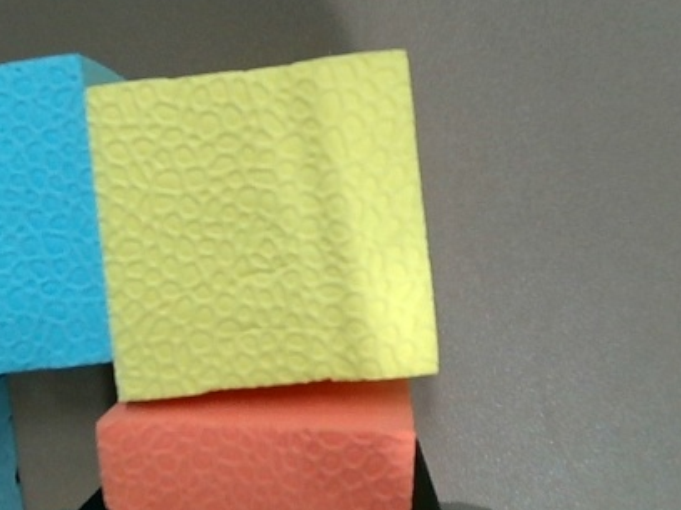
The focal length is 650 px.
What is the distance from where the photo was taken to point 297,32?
176 millimetres

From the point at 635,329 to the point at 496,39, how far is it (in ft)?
0.288

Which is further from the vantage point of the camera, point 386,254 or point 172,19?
point 172,19

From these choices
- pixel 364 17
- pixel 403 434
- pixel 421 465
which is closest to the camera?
pixel 403 434

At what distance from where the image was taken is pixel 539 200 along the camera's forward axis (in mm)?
177

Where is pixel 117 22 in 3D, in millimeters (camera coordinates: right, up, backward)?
(-63, 66, -177)

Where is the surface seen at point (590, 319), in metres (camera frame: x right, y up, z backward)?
(0.068, -0.017, -0.179)

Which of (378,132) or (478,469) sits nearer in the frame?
(378,132)

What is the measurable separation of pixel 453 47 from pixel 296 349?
0.332 feet

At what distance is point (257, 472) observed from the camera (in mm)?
116

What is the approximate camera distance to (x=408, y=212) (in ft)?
0.378

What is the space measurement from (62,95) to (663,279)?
0.512 ft

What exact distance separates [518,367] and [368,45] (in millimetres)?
98

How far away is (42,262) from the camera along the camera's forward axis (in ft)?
0.383

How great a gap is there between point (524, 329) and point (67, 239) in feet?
0.397

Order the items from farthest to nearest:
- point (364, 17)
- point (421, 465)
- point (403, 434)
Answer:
point (364, 17) → point (421, 465) → point (403, 434)

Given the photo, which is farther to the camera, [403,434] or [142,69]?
[142,69]

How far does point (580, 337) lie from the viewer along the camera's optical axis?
17.9 cm

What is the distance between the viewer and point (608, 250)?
178 millimetres

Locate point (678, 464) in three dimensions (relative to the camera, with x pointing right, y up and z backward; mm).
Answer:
(93, -57, -181)

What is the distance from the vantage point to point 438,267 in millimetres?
179

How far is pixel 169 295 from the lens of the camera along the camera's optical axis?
0.386ft

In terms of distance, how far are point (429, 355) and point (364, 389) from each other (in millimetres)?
20
